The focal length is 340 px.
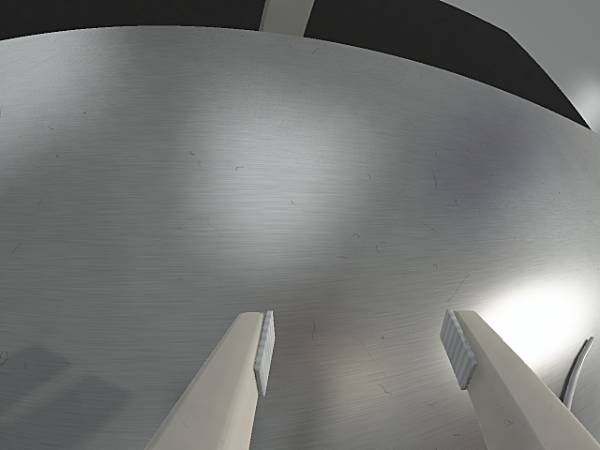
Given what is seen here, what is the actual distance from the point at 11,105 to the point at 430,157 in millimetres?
277

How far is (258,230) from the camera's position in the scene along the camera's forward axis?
0.147m

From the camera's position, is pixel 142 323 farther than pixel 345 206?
No

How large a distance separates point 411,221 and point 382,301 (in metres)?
0.051

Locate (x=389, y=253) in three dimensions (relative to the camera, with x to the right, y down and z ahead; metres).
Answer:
(0.043, 0.014, 0.158)

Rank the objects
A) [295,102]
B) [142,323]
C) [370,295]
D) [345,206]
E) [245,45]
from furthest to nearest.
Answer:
[245,45]
[295,102]
[345,206]
[370,295]
[142,323]

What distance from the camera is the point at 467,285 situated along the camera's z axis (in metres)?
0.159

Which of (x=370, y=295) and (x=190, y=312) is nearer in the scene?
(x=190, y=312)

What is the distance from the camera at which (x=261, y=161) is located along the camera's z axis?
16.8 centimetres

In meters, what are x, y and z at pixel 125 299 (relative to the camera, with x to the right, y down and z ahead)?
(-0.068, 0.029, 0.116)

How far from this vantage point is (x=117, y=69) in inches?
7.12

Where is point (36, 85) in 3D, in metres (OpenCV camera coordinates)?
(-0.174, -0.090, 0.159)

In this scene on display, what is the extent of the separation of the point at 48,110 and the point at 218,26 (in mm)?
2087

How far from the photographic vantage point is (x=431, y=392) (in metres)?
0.125

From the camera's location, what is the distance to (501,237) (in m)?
0.186

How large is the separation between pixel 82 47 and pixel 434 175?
26.6 centimetres

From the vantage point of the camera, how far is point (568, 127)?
0.346 metres

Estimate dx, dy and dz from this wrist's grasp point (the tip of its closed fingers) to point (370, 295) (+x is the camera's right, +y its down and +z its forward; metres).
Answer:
(0.016, 0.006, 0.063)

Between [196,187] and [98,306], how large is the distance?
2.73 inches

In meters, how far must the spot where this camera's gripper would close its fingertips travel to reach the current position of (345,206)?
0.093

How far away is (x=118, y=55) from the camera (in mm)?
189

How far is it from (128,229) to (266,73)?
0.140 meters

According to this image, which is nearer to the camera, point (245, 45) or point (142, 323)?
point (142, 323)

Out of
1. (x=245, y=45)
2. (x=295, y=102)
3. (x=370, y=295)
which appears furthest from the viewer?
(x=245, y=45)

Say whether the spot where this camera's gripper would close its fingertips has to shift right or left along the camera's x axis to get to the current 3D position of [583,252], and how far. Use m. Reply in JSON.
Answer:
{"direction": "right", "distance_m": 0.221}

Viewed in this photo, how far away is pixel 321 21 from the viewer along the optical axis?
2.198 meters
